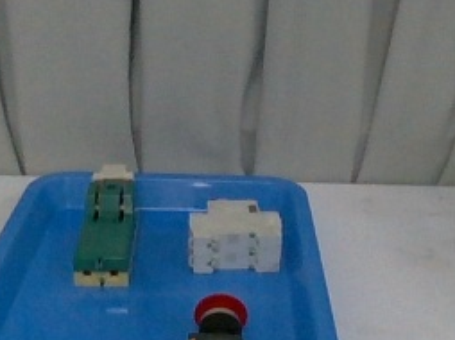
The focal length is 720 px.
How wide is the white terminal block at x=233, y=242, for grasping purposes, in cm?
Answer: 7.5
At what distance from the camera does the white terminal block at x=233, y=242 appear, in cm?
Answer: 58.2
